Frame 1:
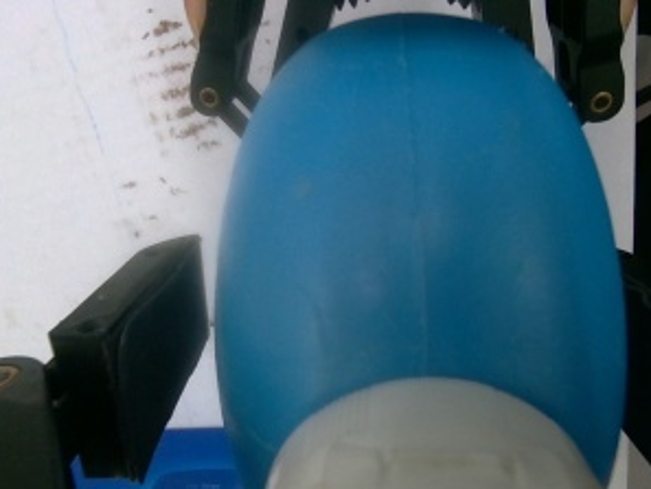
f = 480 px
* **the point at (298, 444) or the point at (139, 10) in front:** The point at (298, 444)
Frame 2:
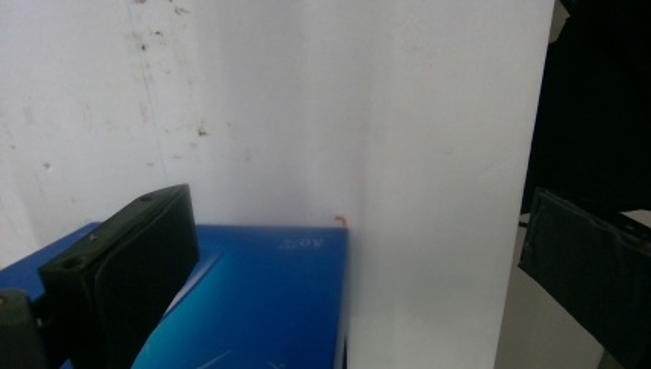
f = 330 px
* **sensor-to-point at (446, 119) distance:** 24.9 cm
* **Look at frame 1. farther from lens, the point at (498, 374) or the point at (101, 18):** The point at (101, 18)
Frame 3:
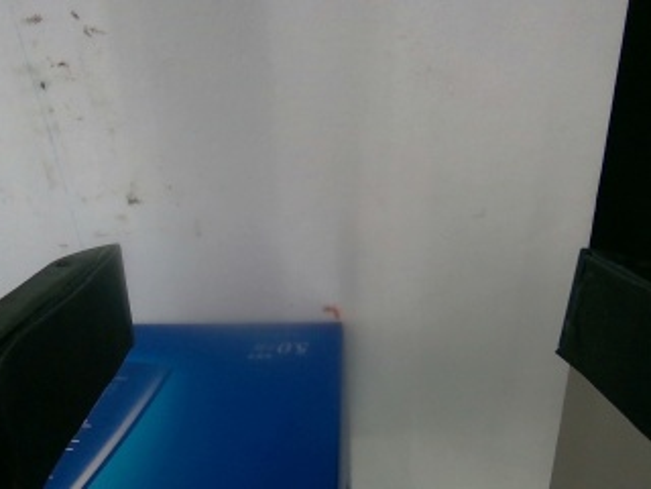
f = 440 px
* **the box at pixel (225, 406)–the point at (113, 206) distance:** 13.4 cm
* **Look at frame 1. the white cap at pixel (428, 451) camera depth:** 4.6 cm
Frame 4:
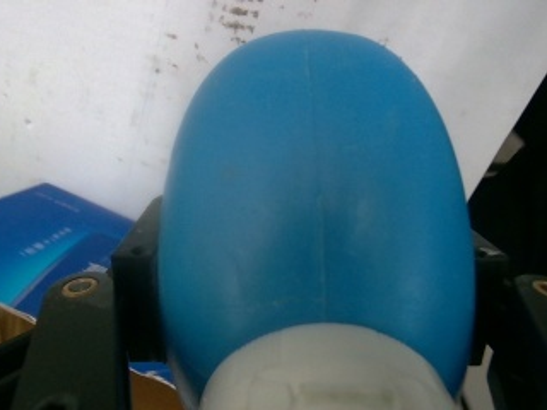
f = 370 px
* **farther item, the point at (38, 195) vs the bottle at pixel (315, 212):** The point at (38, 195)
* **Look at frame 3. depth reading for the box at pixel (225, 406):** 21.1 cm
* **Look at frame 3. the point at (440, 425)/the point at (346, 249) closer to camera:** The point at (346, 249)
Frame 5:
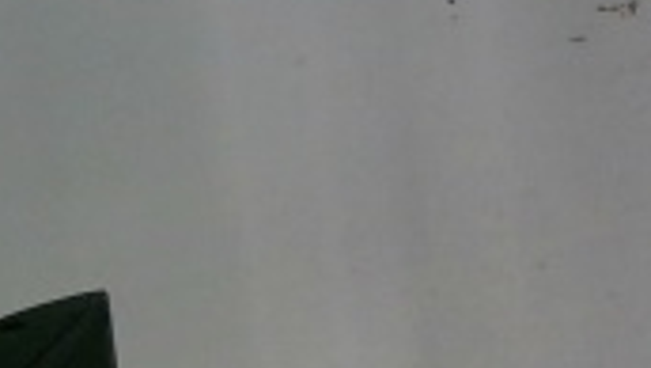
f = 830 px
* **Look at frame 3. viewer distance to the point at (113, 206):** 25.4 cm
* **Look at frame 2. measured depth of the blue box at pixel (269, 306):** 19.9 cm
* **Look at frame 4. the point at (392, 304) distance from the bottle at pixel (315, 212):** 1.9 cm
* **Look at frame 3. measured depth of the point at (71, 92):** 23.1 cm
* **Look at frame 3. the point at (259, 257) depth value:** 26.2 cm
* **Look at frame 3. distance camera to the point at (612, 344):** 8.2 cm
